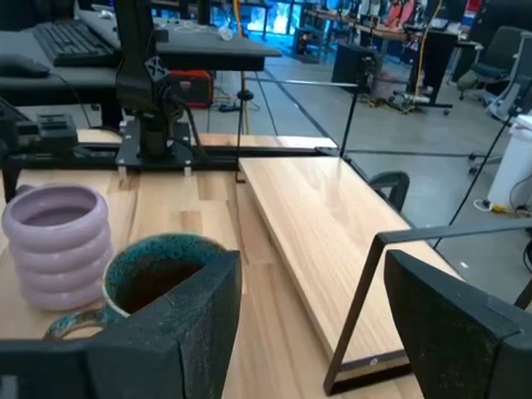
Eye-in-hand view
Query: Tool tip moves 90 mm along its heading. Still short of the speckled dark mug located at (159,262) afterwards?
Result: yes
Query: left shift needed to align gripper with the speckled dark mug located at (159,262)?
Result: yes
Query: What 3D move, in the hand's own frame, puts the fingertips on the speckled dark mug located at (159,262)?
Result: left 118 mm, down 102 mm and forward 176 mm
